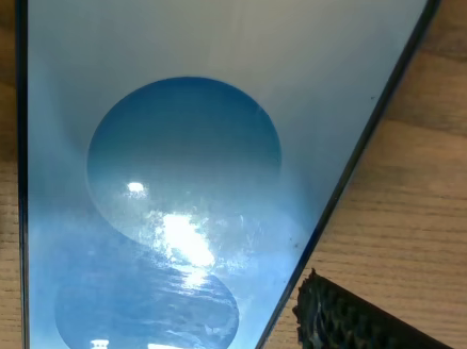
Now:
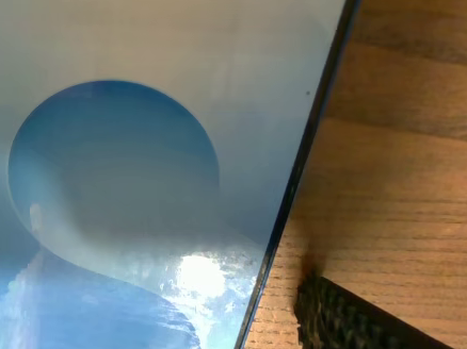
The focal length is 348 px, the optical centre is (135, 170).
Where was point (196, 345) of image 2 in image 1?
[235, 317]
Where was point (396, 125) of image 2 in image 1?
[446, 130]
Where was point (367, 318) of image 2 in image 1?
on the gripper
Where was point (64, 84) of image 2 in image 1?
[153, 76]
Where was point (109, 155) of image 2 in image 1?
[184, 144]
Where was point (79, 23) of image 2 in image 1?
[176, 21]
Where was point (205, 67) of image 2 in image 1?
[285, 69]
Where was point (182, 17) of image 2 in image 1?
[272, 22]
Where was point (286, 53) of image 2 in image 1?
[359, 61]
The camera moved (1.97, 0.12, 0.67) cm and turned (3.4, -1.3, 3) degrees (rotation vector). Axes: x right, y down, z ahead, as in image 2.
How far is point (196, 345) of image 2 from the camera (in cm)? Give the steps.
In image 1: (235, 317)
Lens distortion: small
Corrected for the turn = (235, 317) rotated by (-3.4, 1.3, -3) degrees = (255, 337)
Shift in x = 255 − 196 = 59 px
Pixels from centre = 255 − 135 = 120 px
Depth = (focal length × move right − pixels from centre × move ahead) ÷ shift = (348 × 1.97 − 120 × 0.67) ÷ 59 = (685.56 − 80.4) ÷ 59 = 605.16 ÷ 59 = 10.3 cm
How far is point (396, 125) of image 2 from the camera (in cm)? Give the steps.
In image 1: (446, 130)
Lens distortion: too large to triangulate
Estimated depth ≈ 7.5 cm
